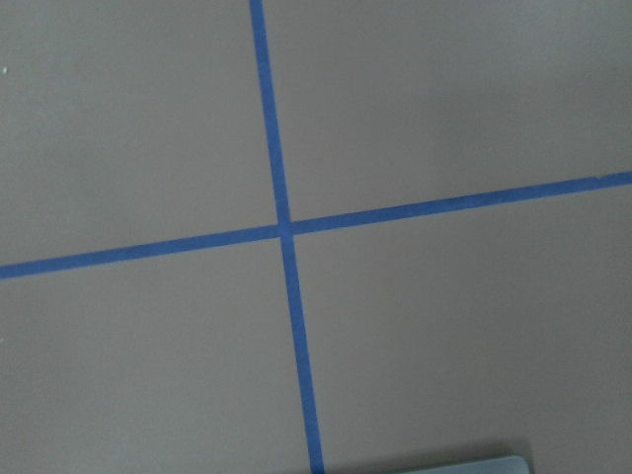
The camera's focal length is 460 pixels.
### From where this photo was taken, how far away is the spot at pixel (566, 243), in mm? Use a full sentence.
The distance between the lens and the spot at pixel (566, 243) is 343 mm.

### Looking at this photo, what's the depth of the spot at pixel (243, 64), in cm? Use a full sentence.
The spot at pixel (243, 64) lies at roughly 35.3 cm from the camera.

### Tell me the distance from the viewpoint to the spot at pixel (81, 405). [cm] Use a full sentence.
The spot at pixel (81, 405) is at a depth of 34.7 cm.

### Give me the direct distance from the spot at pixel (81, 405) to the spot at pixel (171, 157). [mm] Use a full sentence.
The distance of the spot at pixel (81, 405) from the spot at pixel (171, 157) is about 200 mm.

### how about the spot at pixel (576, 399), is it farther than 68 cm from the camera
no

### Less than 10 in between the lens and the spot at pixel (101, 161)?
no

